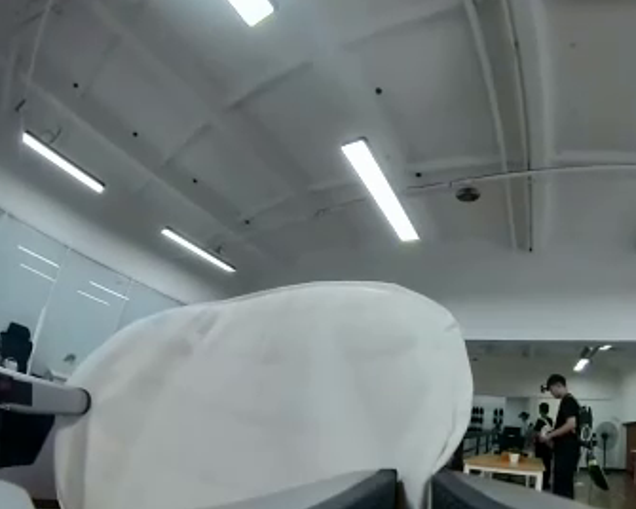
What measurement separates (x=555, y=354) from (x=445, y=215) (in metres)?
3.465

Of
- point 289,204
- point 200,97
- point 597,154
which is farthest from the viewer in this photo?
point 289,204

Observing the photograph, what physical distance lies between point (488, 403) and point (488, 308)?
99.82 inches

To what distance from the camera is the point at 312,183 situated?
396.6 centimetres

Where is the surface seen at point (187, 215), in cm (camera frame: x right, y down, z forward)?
(-222.4, -70.6, 513.2)

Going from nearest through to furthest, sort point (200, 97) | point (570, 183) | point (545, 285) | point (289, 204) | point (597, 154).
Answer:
point (597, 154), point (570, 183), point (545, 285), point (200, 97), point (289, 204)

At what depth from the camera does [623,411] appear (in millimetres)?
2752

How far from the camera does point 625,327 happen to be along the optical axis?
72.87 inches

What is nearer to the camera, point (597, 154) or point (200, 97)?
point (597, 154)

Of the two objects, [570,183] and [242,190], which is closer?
[570,183]

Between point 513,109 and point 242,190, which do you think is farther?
point 242,190

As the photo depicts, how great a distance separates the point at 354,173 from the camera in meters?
3.571

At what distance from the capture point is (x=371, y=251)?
463.7 centimetres

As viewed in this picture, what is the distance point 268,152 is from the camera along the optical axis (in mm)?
3752

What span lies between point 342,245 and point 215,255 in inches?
78.21

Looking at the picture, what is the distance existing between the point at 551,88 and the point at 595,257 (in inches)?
85.04

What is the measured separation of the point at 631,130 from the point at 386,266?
11.311 feet

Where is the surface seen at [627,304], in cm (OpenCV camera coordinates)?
(330.4, 32.9, 194.9)

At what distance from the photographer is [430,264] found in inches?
151.37

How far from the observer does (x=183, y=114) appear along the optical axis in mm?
3535

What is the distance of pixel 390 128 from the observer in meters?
2.859

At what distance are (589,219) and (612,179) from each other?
2.086ft

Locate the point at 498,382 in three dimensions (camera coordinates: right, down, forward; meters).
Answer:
(3.235, 2.269, 4.168)
